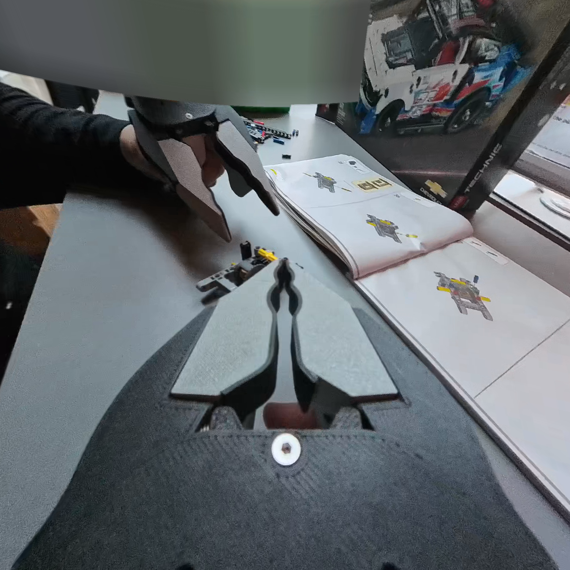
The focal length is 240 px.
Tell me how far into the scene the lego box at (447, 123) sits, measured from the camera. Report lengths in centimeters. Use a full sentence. The z-distance from the camera to the lego box at (447, 123) is 31 centimeters.
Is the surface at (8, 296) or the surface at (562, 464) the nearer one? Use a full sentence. Of the surface at (8, 296) and the surface at (562, 464), the camera is closer to the surface at (562, 464).
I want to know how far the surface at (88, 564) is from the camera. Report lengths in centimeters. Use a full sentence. Measured from the camera, the surface at (88, 564) is 4 centimeters away.
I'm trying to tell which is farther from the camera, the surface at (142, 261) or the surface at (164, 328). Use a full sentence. Comparing how far the surface at (142, 261) and the surface at (164, 328) are from the camera, the farther is the surface at (142, 261).
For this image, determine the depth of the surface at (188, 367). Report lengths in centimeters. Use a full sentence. The depth at the surface at (188, 367) is 7 centimeters.
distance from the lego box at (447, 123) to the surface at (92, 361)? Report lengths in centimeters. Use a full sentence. Measured in 3D, the distance from the lego box at (447, 123) to the surface at (92, 361) is 46 centimeters.
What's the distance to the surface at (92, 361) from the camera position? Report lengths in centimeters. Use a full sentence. The surface at (92, 361) has a depth from the camera of 17 centimeters.
